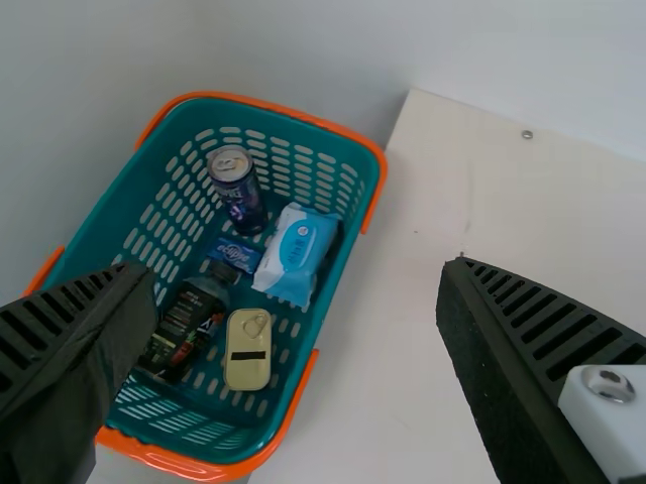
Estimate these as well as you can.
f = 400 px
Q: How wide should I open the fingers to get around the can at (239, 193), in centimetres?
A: 5.1 centimetres
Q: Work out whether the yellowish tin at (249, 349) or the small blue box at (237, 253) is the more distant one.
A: The small blue box
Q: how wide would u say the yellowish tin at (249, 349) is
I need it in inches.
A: 2.2 inches
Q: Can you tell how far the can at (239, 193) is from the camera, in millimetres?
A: 491 millimetres
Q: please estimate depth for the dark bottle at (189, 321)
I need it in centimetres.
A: 48.6 centimetres
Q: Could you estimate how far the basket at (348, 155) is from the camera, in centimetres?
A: 48.2 centimetres
